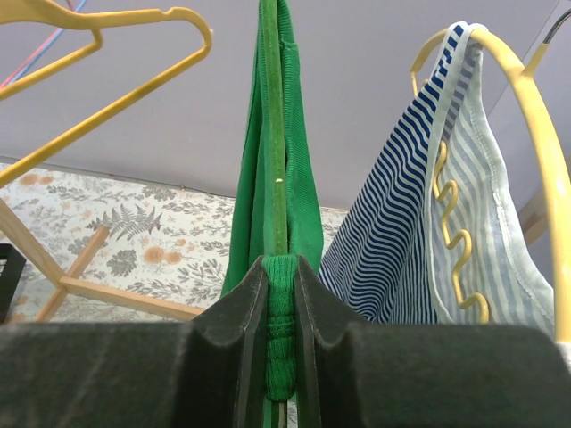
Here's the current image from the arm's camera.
Q1. Along the viewing direction, how far away is point [402, 166], in centimetres? Just the number.
A1. 33.0

Q2. Which is at a greater distance from the camera, point [286, 156] or point [75, 311]?
A2. point [75, 311]

Q3. Work out whether point [188, 95] or point [221, 185] is the more distant one.
A3. point [221, 185]

Q4. How far is point [188, 95] to point [50, 248], in centimetres? Just the number.
A4. 41.3

Q5. quick check: point [50, 248] or point [285, 247] closer to cam?
A5. point [285, 247]

